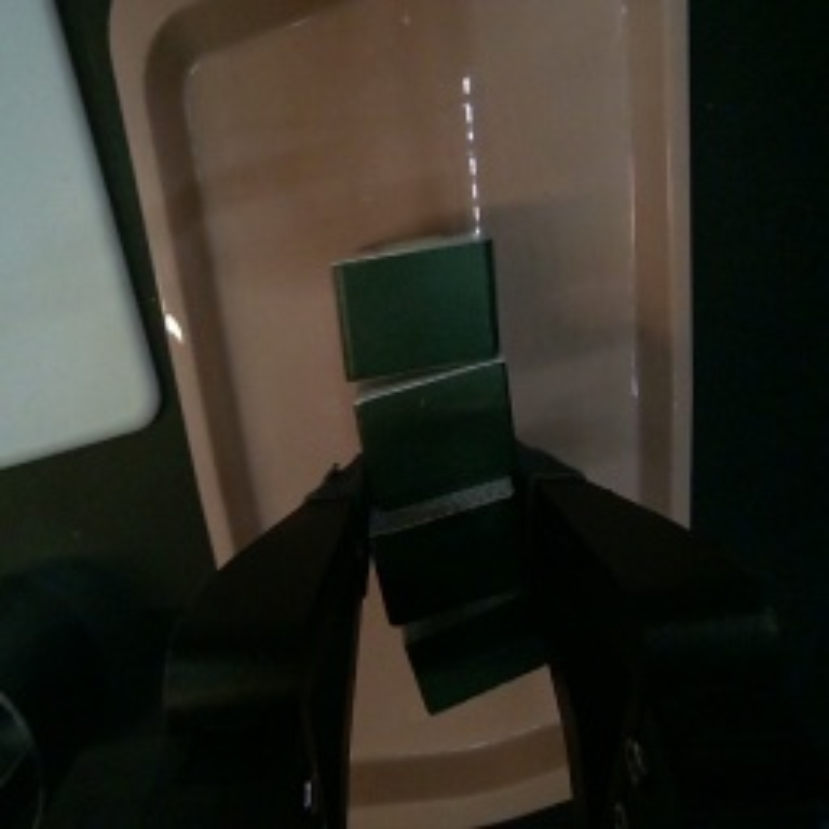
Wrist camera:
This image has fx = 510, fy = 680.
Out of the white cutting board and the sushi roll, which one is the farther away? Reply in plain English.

The farther one is the white cutting board.

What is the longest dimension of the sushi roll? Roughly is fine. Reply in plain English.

Around 33mm long.

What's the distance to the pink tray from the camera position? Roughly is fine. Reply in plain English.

150mm from the camera.

